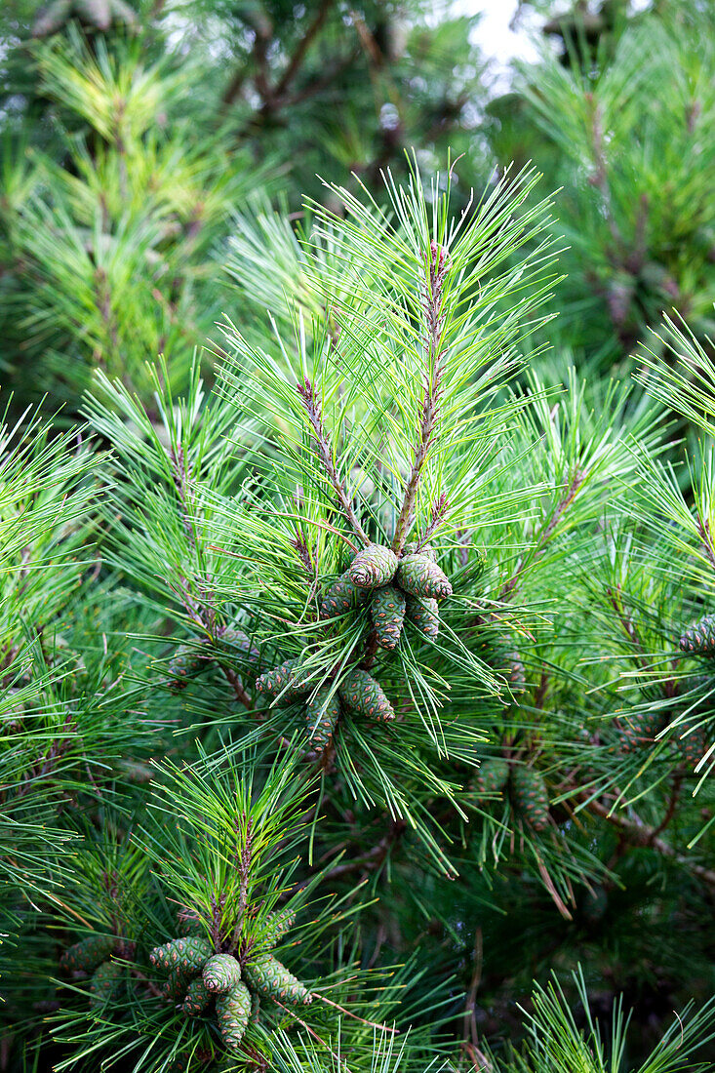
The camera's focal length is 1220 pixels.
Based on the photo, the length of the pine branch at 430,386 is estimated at 174 mm.
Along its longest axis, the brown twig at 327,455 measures 99 mm.
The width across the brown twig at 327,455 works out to 7 mm.
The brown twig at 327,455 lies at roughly 705 mm from the camera.
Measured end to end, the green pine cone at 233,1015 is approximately 39 mm.
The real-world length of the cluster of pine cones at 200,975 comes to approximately 147 mm.
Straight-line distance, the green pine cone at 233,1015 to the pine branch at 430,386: 370 mm.
